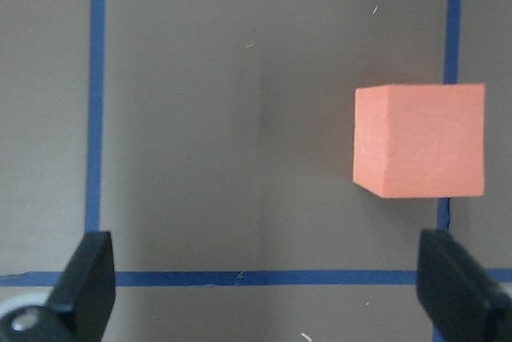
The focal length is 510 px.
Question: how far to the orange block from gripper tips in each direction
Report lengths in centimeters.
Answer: 9.4 centimetres right, 0.4 centimetres up, 13.7 centimetres forward

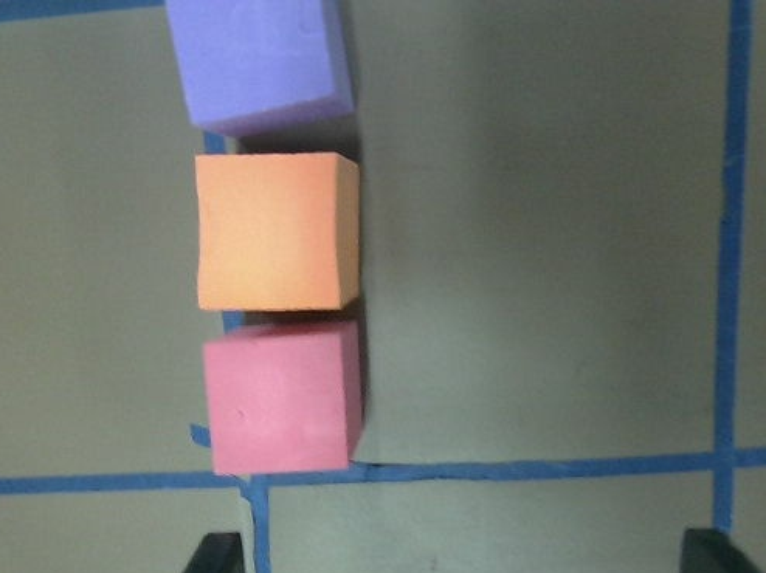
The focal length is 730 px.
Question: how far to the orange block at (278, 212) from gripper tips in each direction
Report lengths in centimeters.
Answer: 6.7 centimetres left, 7.2 centimetres up, 14.4 centimetres forward

